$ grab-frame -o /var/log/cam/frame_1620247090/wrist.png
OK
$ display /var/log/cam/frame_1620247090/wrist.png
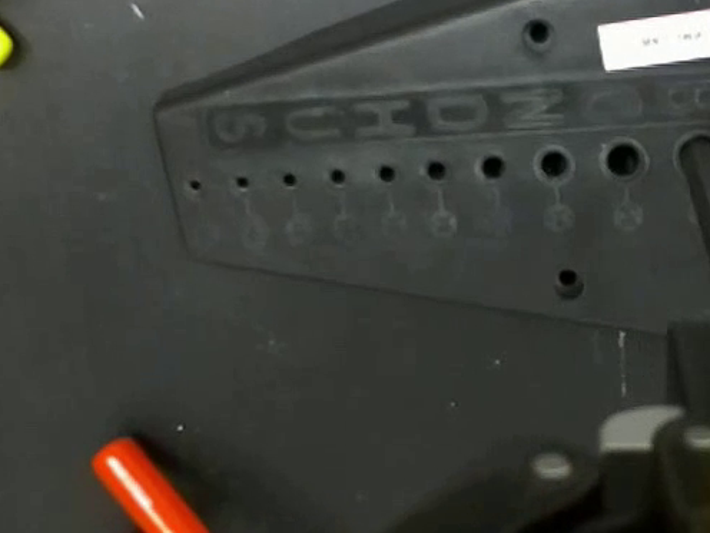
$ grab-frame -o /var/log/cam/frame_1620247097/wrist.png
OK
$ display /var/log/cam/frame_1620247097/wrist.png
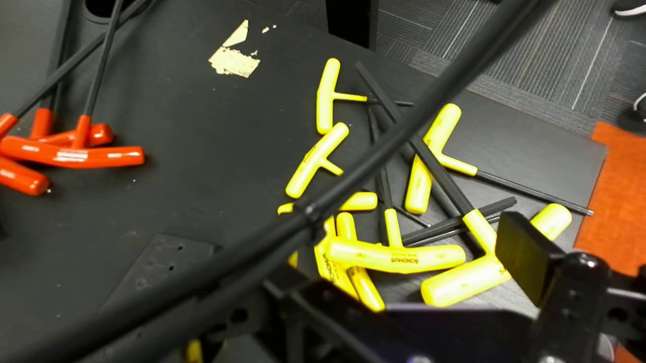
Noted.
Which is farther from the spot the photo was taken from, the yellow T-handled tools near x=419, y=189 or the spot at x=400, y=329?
yellow T-handled tools near x=419, y=189
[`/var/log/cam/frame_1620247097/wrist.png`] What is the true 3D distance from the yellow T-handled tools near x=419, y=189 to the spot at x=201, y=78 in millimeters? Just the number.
242
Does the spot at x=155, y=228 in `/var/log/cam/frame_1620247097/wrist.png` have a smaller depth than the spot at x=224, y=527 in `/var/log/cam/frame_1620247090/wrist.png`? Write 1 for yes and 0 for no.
1
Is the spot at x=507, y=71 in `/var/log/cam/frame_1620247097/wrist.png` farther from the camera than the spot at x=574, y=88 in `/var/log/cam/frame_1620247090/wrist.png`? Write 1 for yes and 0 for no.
1
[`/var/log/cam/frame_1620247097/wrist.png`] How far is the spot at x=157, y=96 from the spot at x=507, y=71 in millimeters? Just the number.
1204
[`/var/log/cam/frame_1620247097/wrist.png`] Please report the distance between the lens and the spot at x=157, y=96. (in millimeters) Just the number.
369
